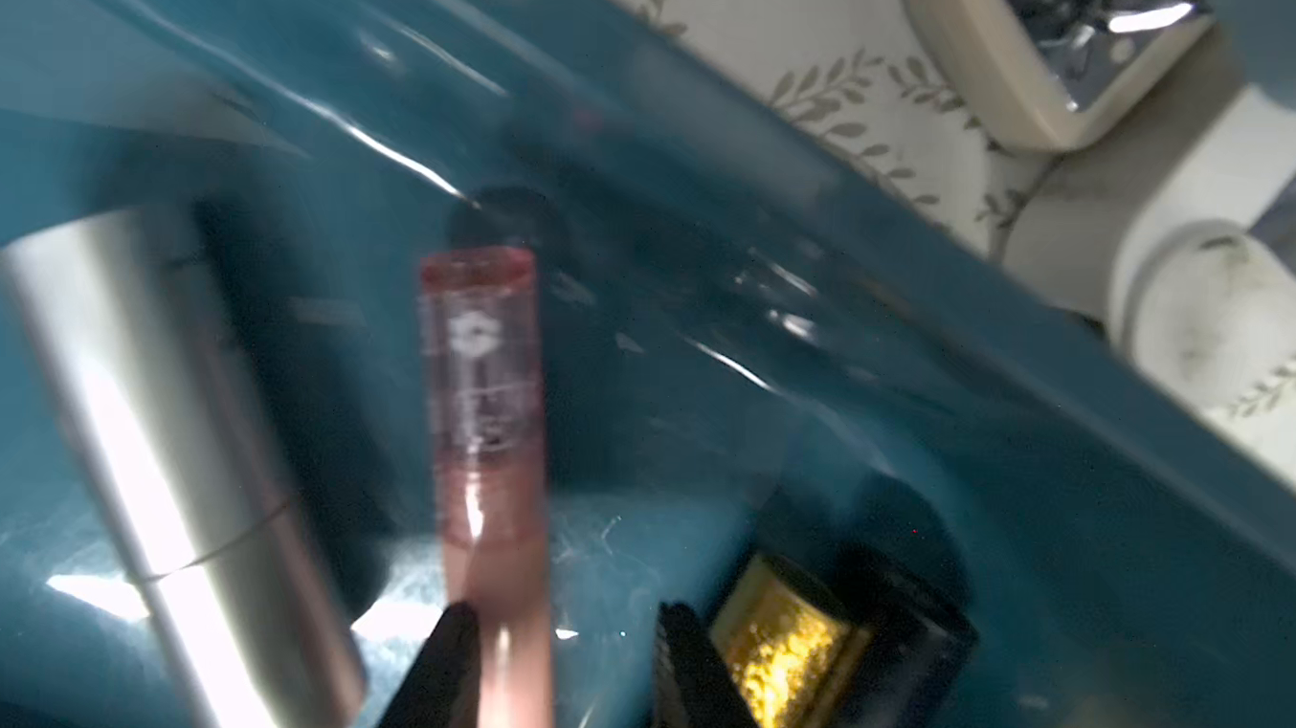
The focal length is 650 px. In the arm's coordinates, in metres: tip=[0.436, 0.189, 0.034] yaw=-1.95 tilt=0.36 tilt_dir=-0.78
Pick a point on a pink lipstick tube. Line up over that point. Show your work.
Pink lipstick tube: pixel (480, 389)
Spot straight below the gripper: (568, 576)
Error right in the picture ~ -0.015 m
Error up in the picture ~ 0.037 m
Picture right, in the arm's axes = (cos(yaw), sin(yaw)) = (cos(-1.95), sin(-1.95)) = (-0.370, -0.929)
Picture up, in the arm's axes = (-sin(yaw), cos(yaw)) = (0.929, -0.370)
Move = error right * picture right + error up * picture up = -0.015 * (-0.370, -0.929) + 0.037 * (0.929, -0.370) = (0.040, 0.000) m
Goal = tip + move = (0.436, 0.189) + (0.040, 0.000) = (0.476, 0.189) m
Distance to move = sqrt(0.040**2 + 0.000**2) = 0.040 m
Already lined up (within 0.02 m)? 0.040 >= 0.02, so no
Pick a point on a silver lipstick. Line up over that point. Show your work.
Silver lipstick: pixel (173, 430)
Spot straight below the gripper: (568, 576)
Error right in the picture ~ -0.054 m
Error up in the picture ~ 0.033 m
Picture right, in the arm's axes = (cos(yaw), sin(yaw)) = (cos(-1.95), sin(-1.95)) = (-0.370, -0.929)
Picture up, in the arm's axes = (-sin(yaw), cos(yaw)) = (0.929, -0.370)
Move = error right * picture right + error up * picture up = -0.054 * (-0.370, -0.929) + 0.033 * (0.929, -0.370) = (0.051, 0.038) m
Goal = tip + move = (0.436, 0.189) + (0.051, 0.038) = (0.487, 0.227) m
Distance to move = sqrt(0.051**2 + 0.038**2) = 0.064 m
Already lined up (within 0.02 m)? 0.064 >= 0.02, so no
